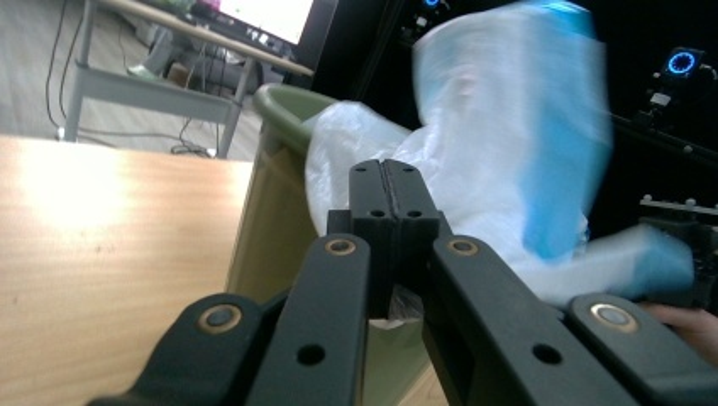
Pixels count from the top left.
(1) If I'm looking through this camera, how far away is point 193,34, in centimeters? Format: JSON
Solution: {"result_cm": 140.5}
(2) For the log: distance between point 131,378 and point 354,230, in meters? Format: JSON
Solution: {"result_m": 0.237}
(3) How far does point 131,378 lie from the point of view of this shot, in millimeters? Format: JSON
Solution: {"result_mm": 238}
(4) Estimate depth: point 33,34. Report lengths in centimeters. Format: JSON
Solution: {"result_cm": 293.7}
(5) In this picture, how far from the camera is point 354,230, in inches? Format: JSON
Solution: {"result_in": 3.5}
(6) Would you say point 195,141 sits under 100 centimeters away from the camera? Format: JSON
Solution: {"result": false}
